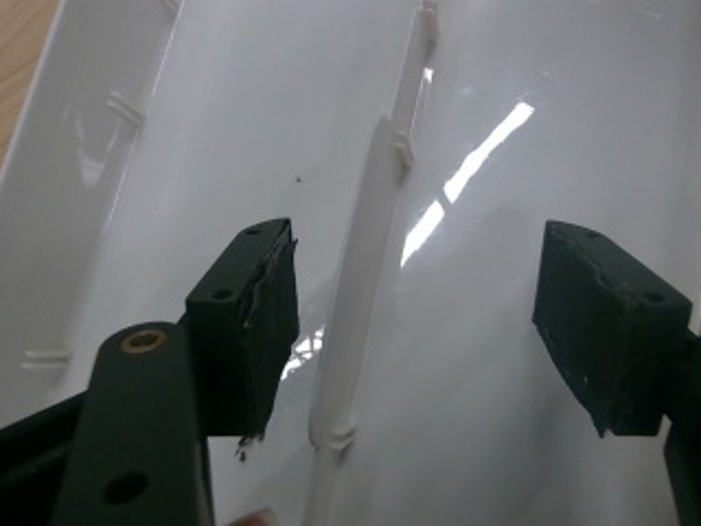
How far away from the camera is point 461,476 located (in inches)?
4.43

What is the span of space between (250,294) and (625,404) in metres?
0.06

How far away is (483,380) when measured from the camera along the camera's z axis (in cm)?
11.6

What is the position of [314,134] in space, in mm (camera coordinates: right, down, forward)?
(-10, -37, 137)

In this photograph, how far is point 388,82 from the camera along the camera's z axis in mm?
136

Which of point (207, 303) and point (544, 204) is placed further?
point (544, 204)

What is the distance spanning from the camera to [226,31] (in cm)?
14.9

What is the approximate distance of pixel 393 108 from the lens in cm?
13.4

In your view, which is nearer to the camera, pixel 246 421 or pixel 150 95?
pixel 246 421

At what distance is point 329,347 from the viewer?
12.2 cm

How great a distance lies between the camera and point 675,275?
11.1 centimetres

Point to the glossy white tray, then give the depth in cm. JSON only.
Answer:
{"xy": [581, 132], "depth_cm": 12.2}

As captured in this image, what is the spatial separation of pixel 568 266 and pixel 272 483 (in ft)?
0.29

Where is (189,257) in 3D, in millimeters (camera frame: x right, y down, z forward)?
(-45, -2, 137)

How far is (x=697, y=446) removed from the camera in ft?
0.19

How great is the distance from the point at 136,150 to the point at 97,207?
2.1 cm

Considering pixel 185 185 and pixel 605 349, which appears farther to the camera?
pixel 185 185

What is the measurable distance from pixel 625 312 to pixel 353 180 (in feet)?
0.27
